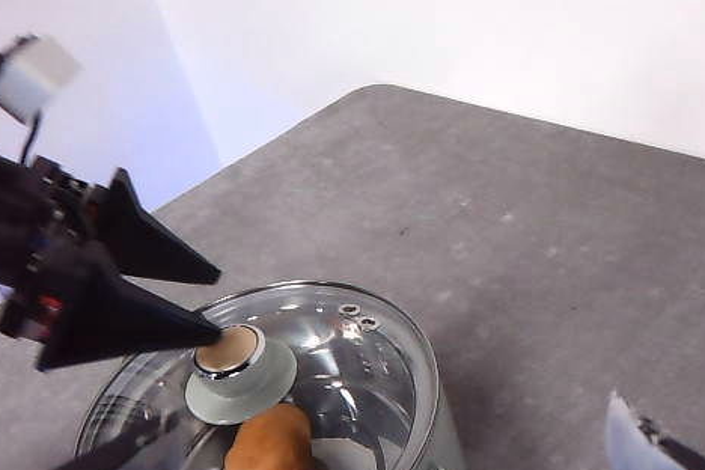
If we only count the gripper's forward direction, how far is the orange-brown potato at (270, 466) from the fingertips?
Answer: 260 millimetres
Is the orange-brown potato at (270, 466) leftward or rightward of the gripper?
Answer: left
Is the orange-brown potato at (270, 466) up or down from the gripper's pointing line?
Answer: down
